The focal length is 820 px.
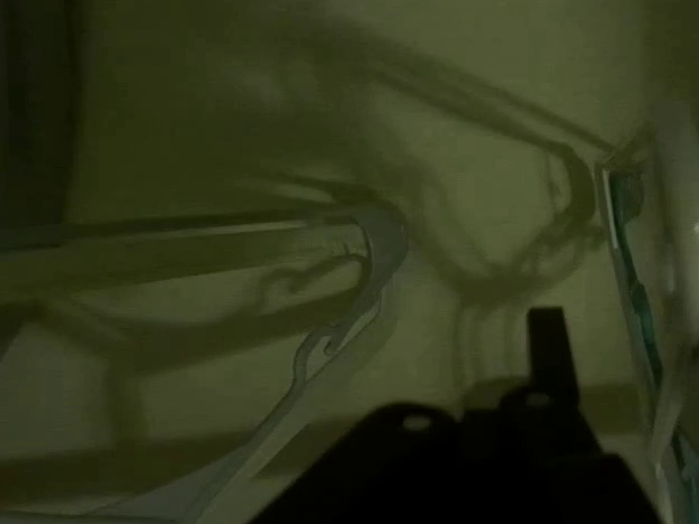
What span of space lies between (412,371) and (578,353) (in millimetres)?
120

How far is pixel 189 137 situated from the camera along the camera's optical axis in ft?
1.96

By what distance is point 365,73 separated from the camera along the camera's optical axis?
1.864ft

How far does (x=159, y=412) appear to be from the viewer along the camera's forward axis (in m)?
0.64

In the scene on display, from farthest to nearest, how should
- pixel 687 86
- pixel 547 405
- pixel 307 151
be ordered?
pixel 307 151 > pixel 687 86 > pixel 547 405

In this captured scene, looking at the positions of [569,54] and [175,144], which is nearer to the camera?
[569,54]

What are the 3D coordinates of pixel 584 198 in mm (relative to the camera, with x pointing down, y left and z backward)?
(-44, -162, -552)

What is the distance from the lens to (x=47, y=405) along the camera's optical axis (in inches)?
25.60

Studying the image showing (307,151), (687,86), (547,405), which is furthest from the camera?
(307,151)

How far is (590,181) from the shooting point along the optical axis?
1.801ft

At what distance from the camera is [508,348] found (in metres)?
0.58

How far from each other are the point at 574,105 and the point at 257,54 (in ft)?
0.72

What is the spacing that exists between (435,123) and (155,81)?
0.634 ft

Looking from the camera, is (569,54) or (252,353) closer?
(569,54)

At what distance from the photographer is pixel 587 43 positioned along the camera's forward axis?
0.54 metres

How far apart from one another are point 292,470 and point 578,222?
27.7 centimetres

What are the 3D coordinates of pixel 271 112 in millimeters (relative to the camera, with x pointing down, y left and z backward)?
(-103, 52, -584)

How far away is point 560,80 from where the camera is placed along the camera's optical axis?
54.3 centimetres

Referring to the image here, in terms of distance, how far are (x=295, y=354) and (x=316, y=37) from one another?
0.22 m

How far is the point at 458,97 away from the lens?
1.832 ft

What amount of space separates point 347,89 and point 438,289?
152 millimetres

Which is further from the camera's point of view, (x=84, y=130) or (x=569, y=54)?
(x=84, y=130)

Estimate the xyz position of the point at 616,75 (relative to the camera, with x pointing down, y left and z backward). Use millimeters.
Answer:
(-127, -180, -535)
